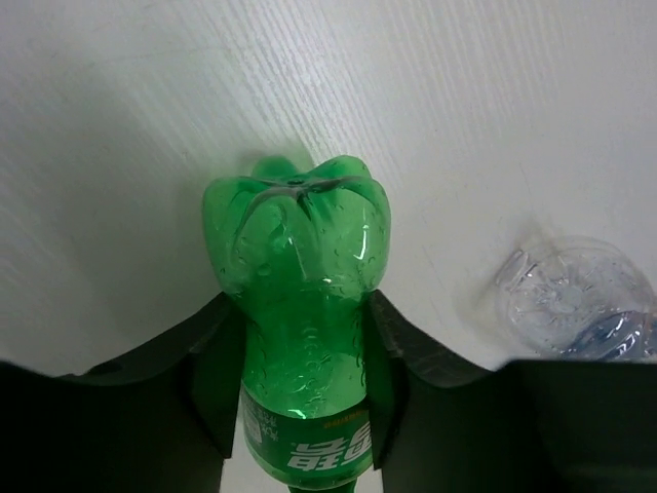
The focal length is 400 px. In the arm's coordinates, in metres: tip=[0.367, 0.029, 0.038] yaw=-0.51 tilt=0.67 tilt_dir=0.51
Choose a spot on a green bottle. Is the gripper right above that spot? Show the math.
Green bottle: at (298, 240)
Spot straight below the gripper: (306, 295)
Offset right in the image ≈ -0.013 m
Offset up in the image ≈ 0.032 m
Image right, in the arm's axes = (cos(yaw), sin(yaw)) = (cos(-0.51), sin(-0.51)) = (0.873, -0.488)
Image up, in the arm's axes = (-sin(yaw), cos(yaw)) = (0.488, 0.873)
Move = offset right * image right + offset up * image up = -0.013 * (0.873, -0.488) + 0.032 * (0.488, 0.873) = (0.004, 0.034) m
New position = tip + move = (0.367, 0.029) + (0.004, 0.034) = (0.371, 0.063) m
Length of the move = sqrt(0.004^2 + 0.034^2) = 0.034 m
Lined up (within 0.02 m)? 0.034 >= 0.02, so no
